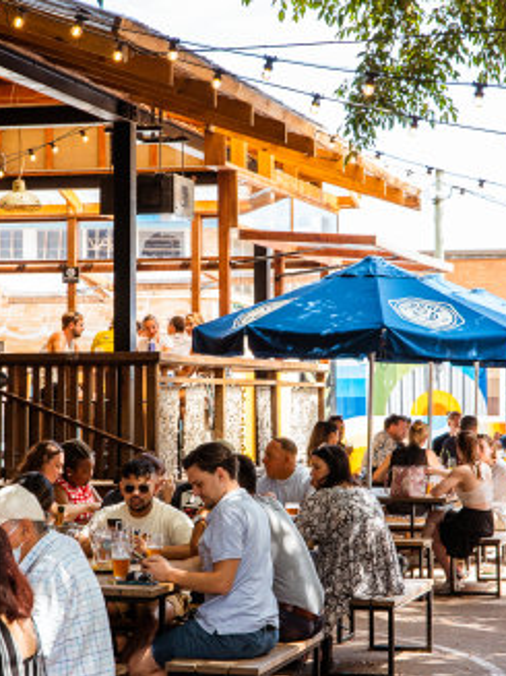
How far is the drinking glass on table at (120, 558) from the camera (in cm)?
723.8
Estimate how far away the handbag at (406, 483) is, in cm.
1258.6
